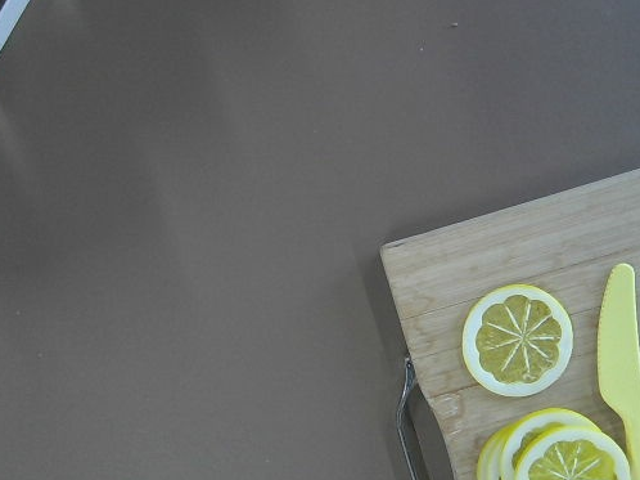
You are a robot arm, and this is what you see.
Estimate how far from the lens the spot at pixel (x=432, y=471) is. Use a full sentence. -> From the lens, the spot at pixel (x=432, y=471) is about 0.331 metres away.
camera to the spot at pixel (x=201, y=209) distance pls
Use a full sentence. -> The camera is separated from the spot at pixel (x=201, y=209) by 0.339 metres.
how far the spot at pixel (x=189, y=129) from the spot at pixel (x=432, y=471)
Use a full sentence. -> distance from the spot at pixel (x=189, y=129) to the spot at pixel (x=432, y=471) is roughly 0.236 metres
Could you work out the distance between the spot at pixel (x=357, y=62) and the spot at pixel (x=544, y=103)? Use a full sentence. -> The 3D distance between the spot at pixel (x=357, y=62) and the spot at pixel (x=544, y=103) comes to 0.105 metres.
Tell me the distance between the camera and the spot at pixel (x=255, y=294). Use a full sentence. -> Relative to the camera, the spot at pixel (x=255, y=294) sits at a depth of 0.337 metres.
